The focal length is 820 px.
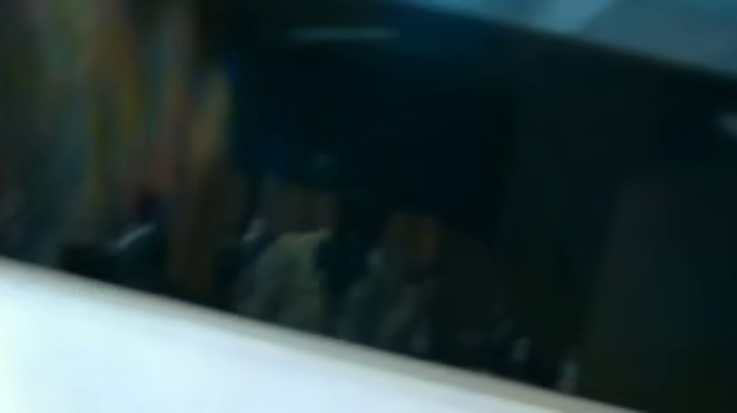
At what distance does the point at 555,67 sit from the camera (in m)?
1.037

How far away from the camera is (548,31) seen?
3.422 ft

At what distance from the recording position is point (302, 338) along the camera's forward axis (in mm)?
975

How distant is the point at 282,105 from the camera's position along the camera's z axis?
3.379ft

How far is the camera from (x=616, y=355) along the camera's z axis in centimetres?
100.5

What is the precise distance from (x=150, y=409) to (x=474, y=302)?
1.354 feet

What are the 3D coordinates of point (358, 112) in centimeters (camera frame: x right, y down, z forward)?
(-1.4, -11.5, 103.1)

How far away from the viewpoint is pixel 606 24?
3.437 feet

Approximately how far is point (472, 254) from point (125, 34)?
51.4 cm

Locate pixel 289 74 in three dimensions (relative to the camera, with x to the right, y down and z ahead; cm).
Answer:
(-10.0, -16.3, 103.4)

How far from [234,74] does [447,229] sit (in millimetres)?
327

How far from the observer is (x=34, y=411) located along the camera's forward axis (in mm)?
954

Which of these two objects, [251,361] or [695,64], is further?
[695,64]

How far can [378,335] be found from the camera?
1.005 metres

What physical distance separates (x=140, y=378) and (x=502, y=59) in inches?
23.16

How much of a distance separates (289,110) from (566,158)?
34.3cm

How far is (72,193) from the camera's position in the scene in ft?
3.329

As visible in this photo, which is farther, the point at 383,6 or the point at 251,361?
the point at 383,6

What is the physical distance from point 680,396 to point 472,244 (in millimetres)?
308

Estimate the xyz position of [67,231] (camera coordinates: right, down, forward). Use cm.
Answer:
(-37.9, 3.2, 100.8)
